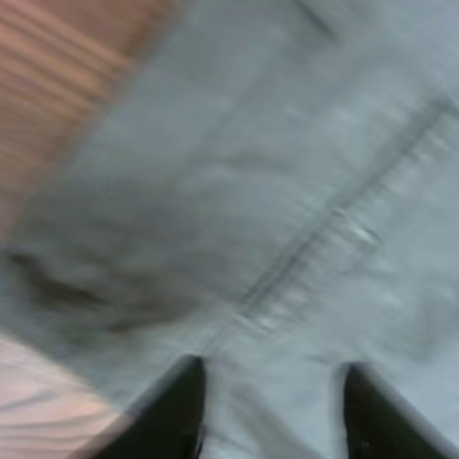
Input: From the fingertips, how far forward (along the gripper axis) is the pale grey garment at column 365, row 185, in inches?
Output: That'd be 4.8 inches.
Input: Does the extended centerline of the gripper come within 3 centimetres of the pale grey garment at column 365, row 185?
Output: No.
